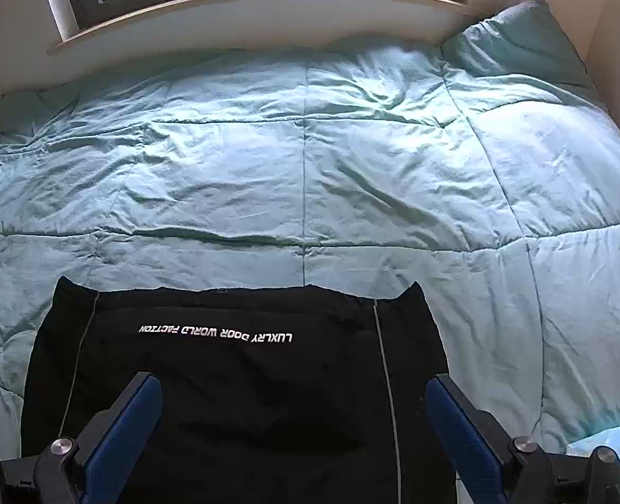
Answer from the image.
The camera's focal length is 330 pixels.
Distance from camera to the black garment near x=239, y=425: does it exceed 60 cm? no
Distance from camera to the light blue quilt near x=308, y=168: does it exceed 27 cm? yes
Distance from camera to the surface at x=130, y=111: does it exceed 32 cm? yes
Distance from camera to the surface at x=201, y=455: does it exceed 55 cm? no
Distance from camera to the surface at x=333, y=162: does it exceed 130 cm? no
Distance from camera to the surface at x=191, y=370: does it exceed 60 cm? no
